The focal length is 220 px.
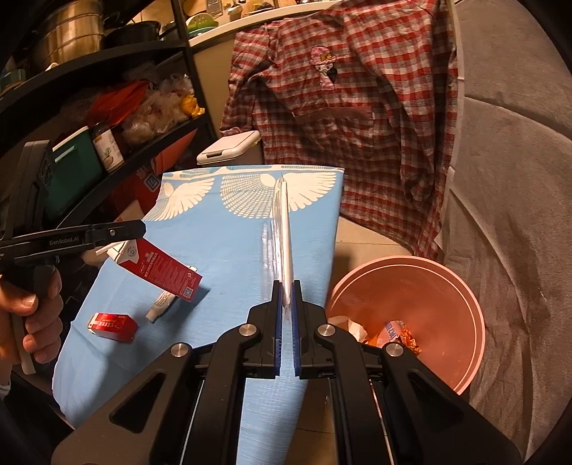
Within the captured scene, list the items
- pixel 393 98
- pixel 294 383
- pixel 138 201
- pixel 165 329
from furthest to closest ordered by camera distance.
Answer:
1. pixel 138 201
2. pixel 393 98
3. pixel 165 329
4. pixel 294 383

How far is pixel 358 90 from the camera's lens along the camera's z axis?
0.489m

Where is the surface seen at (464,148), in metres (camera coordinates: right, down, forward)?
(0.318, -0.154, 0.272)

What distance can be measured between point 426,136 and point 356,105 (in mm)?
245

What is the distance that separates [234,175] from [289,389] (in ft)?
1.537

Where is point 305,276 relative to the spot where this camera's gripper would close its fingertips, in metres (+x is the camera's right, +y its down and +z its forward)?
(0.023, 0.015, 0.139)

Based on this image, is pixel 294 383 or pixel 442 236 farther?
pixel 442 236

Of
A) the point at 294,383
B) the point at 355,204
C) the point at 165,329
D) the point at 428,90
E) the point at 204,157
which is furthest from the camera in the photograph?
the point at 355,204

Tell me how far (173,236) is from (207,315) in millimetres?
219

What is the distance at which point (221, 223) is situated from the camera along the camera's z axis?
1.347 feet

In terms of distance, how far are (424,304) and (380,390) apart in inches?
14.11

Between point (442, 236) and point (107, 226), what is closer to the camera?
point (107, 226)

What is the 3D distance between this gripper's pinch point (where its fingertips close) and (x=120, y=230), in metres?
0.156

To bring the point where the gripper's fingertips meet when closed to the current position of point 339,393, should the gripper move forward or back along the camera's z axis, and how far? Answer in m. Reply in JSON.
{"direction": "back", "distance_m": 0.080}

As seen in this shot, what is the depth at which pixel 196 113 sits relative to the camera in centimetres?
75.7

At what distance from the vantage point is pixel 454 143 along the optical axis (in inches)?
12.06

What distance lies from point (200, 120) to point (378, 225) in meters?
0.802

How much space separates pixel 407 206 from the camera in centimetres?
58.7

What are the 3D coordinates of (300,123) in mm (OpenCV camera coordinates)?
(50, -386, 694)

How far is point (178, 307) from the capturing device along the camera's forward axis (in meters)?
0.271

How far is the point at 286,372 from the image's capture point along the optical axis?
18.2 cm

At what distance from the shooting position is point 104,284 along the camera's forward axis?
1.077 ft

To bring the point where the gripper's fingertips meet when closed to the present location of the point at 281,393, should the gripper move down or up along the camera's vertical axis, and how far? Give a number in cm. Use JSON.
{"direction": "down", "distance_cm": 11.2}

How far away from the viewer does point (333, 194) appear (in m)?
0.401

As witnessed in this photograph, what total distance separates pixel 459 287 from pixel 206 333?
0.367m

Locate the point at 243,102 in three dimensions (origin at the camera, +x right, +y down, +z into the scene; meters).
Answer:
(-0.161, -0.503, 0.719)

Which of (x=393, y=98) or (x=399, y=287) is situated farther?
(x=393, y=98)
